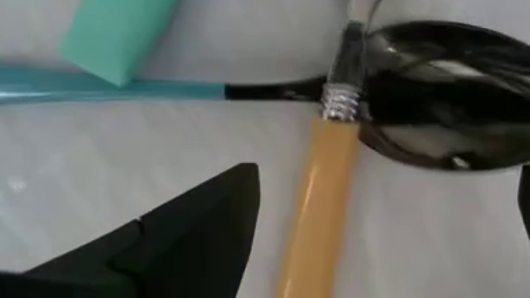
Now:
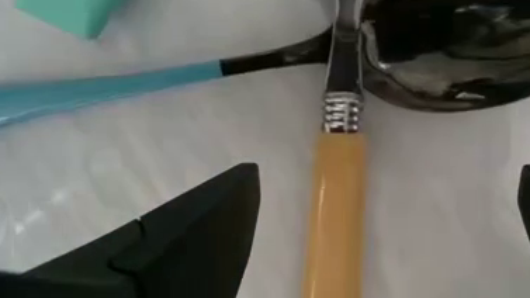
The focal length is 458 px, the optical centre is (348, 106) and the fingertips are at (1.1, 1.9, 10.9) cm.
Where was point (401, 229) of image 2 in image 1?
[389, 250]
